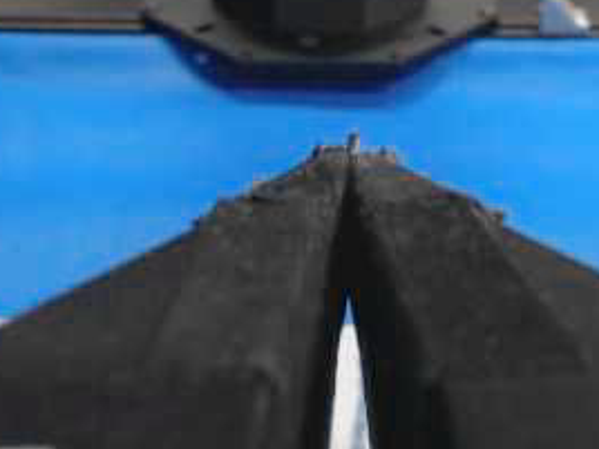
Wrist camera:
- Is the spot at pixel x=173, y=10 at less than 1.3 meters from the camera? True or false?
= true
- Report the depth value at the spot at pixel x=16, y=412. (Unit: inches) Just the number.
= 3.1
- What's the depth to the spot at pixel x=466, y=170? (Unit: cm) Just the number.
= 70.1
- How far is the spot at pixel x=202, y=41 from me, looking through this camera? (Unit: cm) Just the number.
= 77.9
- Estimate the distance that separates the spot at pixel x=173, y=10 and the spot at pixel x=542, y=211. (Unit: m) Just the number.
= 0.258
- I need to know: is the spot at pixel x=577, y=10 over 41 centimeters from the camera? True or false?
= true
